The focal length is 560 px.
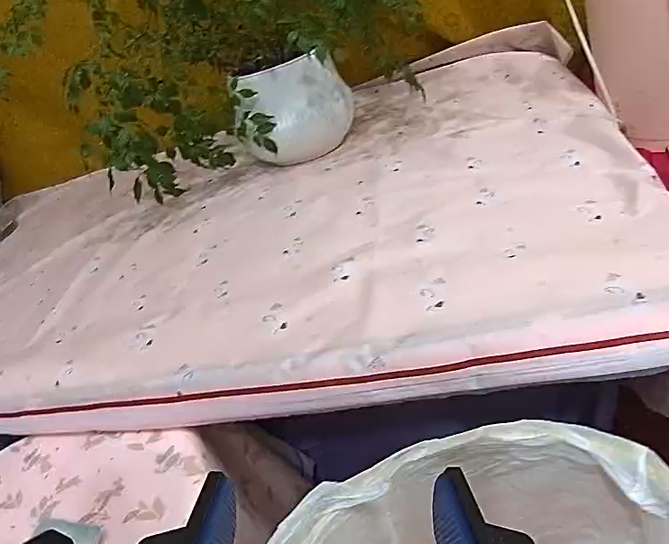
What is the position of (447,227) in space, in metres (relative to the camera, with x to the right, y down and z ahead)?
(0.097, -0.039, 0.475)

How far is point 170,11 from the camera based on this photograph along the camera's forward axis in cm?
58.3

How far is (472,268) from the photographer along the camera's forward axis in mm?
411

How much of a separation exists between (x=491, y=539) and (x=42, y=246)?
3.006ft

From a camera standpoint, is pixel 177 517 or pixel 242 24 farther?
pixel 242 24

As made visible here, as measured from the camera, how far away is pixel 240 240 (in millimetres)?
583

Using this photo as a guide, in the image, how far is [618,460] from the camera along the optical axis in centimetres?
25.5

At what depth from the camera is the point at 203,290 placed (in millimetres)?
515

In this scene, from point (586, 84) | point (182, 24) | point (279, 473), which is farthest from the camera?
point (586, 84)

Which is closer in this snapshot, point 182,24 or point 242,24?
point 182,24

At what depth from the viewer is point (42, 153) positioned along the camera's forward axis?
1.103 meters

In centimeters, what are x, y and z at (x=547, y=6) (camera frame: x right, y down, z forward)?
(31.6, -41.0, 73.6)

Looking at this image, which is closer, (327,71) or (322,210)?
(322,210)

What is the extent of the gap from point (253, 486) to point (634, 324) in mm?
363

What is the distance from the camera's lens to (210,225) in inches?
25.22

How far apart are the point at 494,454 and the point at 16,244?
0.961 metres

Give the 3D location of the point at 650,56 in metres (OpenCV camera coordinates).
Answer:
(0.366, -0.266, 0.549)

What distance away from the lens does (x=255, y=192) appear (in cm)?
68.6

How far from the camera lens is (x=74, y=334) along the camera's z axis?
0.529 metres

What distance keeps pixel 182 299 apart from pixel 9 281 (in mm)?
436

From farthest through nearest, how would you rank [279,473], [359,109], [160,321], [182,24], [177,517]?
1. [359,109]
2. [182,24]
3. [279,473]
4. [160,321]
5. [177,517]

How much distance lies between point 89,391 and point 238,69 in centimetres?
47.5

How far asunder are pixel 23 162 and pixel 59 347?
0.812 meters
